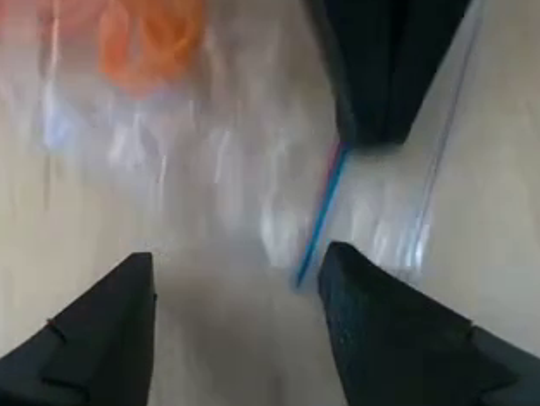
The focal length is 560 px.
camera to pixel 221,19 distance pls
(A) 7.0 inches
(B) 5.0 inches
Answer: B
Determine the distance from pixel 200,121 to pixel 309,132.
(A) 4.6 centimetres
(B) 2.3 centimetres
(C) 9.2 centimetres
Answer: B
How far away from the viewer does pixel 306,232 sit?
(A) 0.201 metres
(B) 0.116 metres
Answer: B
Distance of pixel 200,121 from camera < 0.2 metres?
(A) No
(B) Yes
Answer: B
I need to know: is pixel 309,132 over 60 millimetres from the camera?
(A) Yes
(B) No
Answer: A
